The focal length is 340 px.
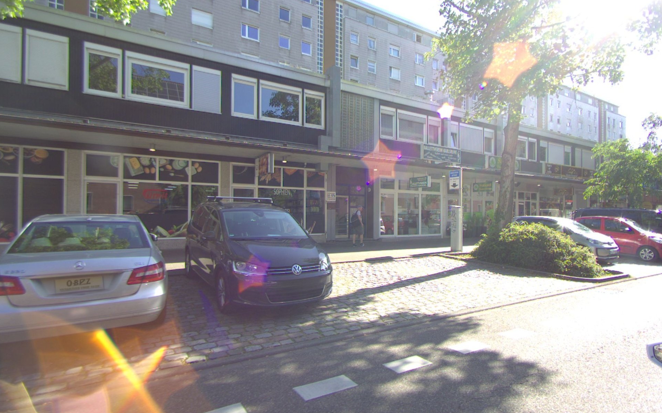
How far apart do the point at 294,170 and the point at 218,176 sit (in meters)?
3.19

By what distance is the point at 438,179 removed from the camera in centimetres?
1897

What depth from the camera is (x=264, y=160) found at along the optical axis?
12.1 meters

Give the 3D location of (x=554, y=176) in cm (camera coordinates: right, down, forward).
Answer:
(1390, -179, 2109)

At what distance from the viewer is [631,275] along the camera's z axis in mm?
9025

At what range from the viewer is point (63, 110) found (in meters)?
10.5

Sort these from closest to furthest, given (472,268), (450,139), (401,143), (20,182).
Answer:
1. (472,268)
2. (20,182)
3. (401,143)
4. (450,139)

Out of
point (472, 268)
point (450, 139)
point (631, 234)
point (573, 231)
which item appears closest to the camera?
point (472, 268)

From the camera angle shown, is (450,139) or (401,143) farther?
(450,139)

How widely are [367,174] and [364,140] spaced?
161 centimetres

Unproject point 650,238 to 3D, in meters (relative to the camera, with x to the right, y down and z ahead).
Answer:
(11.51, 1.12, 12.18)

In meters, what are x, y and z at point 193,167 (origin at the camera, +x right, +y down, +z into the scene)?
(-5.01, -1.35, 12.44)

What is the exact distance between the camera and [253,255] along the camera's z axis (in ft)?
16.3

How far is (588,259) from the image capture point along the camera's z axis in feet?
36.8

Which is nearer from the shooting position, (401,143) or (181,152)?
(181,152)

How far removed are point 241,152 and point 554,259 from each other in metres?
10.8

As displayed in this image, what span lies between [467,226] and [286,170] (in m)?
11.4

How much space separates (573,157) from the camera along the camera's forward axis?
26.7 meters

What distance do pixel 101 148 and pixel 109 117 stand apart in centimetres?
99

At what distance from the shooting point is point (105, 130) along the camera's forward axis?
9706 mm

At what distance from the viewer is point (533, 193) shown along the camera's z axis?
23858 mm

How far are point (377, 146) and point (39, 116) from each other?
1259cm
